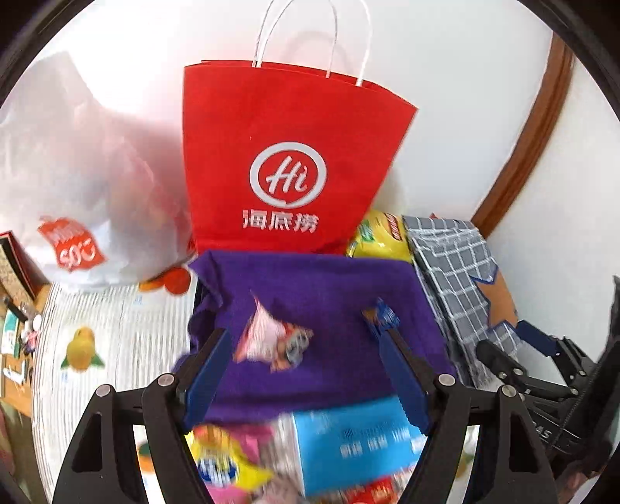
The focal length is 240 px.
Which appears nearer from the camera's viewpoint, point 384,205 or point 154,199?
point 154,199

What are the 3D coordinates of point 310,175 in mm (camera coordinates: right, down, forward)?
(5, -104, 247)

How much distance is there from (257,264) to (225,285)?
0.053m

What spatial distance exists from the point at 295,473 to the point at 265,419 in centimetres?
6.5

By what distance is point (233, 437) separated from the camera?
0.570ft

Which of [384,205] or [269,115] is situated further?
[384,205]

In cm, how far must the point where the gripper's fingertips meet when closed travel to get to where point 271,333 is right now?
11.3

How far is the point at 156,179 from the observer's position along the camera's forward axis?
0.251 m

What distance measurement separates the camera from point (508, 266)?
1.575 feet

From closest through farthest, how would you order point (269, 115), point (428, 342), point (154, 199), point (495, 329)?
point (269, 115)
point (154, 199)
point (428, 342)
point (495, 329)

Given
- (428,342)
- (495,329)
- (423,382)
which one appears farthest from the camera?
(495,329)

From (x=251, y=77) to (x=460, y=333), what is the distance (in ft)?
1.355

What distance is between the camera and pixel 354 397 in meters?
0.253

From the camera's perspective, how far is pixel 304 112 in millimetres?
187

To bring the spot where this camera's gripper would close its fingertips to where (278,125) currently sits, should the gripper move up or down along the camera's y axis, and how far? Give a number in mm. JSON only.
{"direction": "up", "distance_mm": 171}

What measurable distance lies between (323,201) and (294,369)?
20.4 centimetres

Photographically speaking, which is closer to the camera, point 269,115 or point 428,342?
point 269,115

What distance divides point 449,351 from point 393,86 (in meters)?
0.431

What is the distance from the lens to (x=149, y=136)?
0.252 meters

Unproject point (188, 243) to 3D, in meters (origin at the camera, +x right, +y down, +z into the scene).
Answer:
(-0.177, -0.039, 0.329)

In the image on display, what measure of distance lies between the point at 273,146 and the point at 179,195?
216mm

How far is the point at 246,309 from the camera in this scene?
0.994ft

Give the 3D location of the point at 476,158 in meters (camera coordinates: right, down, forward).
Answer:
(0.393, -0.256, 0.401)

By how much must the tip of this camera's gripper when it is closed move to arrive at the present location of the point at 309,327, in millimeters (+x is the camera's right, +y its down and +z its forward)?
(5, 42, 177)

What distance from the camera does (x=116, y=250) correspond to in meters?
0.208

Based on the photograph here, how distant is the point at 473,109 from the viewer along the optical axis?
30.3 cm

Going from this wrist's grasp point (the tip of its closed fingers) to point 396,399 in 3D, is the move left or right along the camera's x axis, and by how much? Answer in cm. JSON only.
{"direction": "right", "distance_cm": 9.6}
